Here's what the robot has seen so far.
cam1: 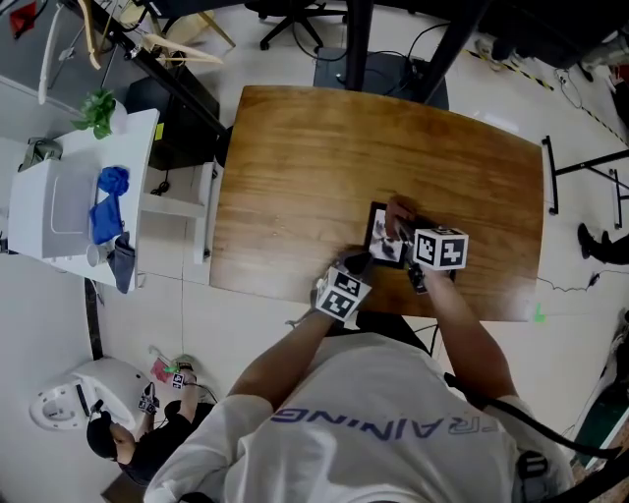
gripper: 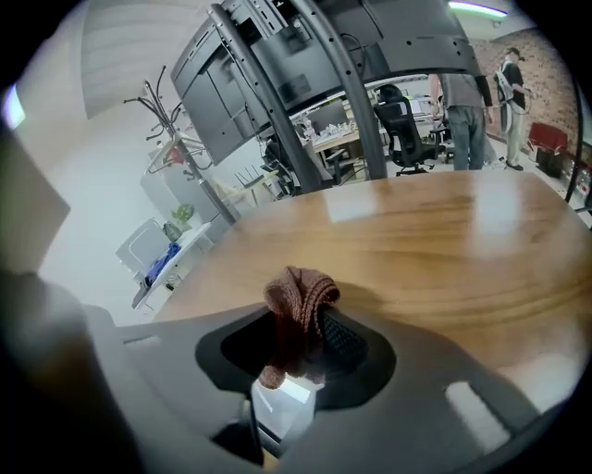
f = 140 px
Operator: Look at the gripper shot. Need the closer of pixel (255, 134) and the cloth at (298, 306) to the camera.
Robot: The cloth at (298, 306)
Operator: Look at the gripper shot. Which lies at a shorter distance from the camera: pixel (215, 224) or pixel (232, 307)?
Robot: Pixel (232, 307)
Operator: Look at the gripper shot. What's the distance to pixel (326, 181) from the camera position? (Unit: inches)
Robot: 47.1 inches
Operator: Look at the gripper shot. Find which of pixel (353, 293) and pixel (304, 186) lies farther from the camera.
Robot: Pixel (304, 186)
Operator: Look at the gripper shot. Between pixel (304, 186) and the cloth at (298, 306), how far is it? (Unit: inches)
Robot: 15.6 inches
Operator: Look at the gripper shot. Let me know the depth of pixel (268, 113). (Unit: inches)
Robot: 11.8 inches
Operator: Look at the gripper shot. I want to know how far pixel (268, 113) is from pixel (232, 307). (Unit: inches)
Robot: 18.1 inches
